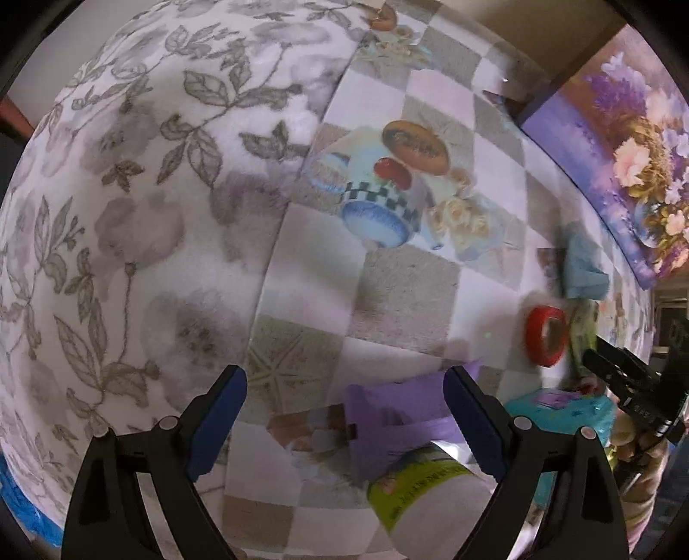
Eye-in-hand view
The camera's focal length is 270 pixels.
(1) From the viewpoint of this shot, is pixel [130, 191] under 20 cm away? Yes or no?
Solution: yes
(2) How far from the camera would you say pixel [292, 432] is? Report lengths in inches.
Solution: 5.3 in
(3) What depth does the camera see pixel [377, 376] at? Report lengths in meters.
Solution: 0.147 m
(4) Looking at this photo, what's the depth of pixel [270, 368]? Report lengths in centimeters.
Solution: 13.2 cm
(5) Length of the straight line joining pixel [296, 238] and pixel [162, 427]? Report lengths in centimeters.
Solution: 11.0 cm
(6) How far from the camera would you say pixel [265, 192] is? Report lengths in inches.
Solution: 5.3 in
